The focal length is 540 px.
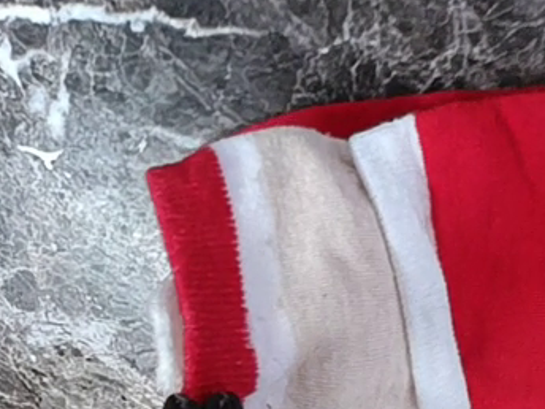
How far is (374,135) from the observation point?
110mm

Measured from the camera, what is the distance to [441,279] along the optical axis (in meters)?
0.108

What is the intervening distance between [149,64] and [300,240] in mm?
80

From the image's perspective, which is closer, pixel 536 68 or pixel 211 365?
pixel 211 365

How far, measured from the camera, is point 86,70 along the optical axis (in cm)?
15.7

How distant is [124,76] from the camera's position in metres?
0.155

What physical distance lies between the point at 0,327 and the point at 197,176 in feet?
0.427

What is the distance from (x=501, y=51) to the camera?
0.438 ft

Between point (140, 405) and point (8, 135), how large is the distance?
0.104 metres

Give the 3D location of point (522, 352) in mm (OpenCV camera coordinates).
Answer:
(59, 34, 115)

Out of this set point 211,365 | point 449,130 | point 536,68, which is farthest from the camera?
point 536,68

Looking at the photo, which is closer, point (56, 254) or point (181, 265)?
point (181, 265)

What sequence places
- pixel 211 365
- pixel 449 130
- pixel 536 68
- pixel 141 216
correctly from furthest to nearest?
1. pixel 141 216
2. pixel 536 68
3. pixel 449 130
4. pixel 211 365

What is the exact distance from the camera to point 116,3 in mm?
151

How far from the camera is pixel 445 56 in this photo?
13.7 cm

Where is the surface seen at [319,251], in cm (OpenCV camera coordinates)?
(0.9, 0.9, 10.3)

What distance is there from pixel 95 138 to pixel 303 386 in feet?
0.339

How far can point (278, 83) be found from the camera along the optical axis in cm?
14.7

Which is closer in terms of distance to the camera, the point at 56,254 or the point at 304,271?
the point at 304,271

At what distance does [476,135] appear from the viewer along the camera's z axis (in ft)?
0.371

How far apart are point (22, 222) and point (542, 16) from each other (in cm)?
17.4

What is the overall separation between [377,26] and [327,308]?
79 mm

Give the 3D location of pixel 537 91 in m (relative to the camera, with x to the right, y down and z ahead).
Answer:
(0.064, -0.026, 0.118)
